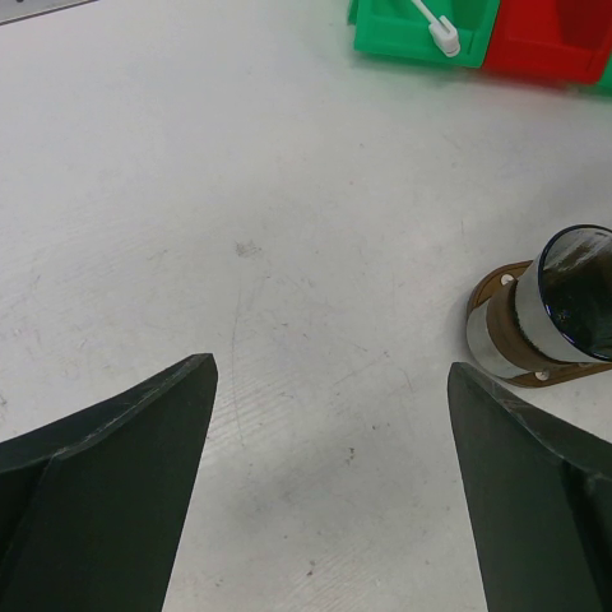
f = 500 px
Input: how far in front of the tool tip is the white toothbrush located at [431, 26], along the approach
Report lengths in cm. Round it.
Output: 37 cm
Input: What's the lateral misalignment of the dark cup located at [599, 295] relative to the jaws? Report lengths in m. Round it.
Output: right 0.17 m
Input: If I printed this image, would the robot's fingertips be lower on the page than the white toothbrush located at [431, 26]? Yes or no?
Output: yes
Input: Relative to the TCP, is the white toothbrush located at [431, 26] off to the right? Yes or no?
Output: yes
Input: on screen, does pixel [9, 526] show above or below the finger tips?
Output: below
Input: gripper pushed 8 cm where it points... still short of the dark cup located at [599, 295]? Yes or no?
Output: yes
